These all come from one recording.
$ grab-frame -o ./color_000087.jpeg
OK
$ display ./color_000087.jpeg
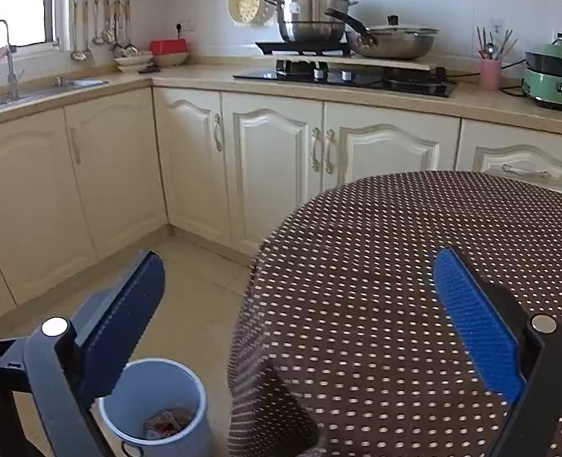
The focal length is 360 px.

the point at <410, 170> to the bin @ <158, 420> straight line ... 0.999 m
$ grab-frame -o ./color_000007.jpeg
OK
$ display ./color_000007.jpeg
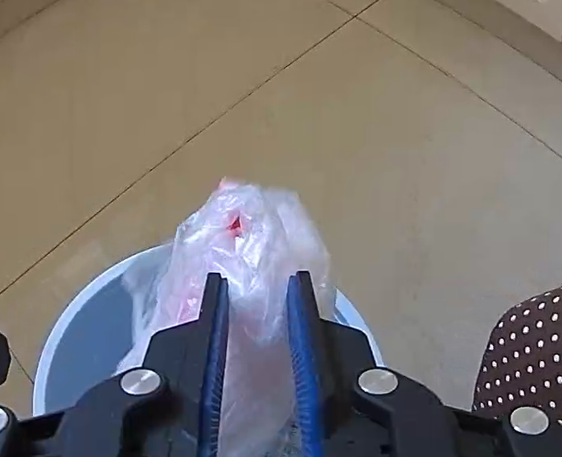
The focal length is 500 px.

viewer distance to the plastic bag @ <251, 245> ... 0.128 m
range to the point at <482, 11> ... 0.811 m
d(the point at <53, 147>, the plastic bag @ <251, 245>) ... 0.682 m
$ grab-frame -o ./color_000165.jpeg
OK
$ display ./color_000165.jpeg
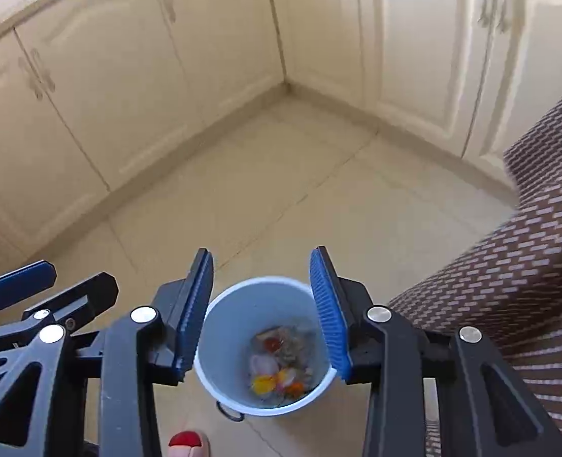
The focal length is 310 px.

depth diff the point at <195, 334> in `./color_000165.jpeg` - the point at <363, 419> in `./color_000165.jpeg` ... -0.511 m
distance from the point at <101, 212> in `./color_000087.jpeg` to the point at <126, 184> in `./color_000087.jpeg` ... 0.161 m
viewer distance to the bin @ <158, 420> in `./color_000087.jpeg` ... 0.846 m
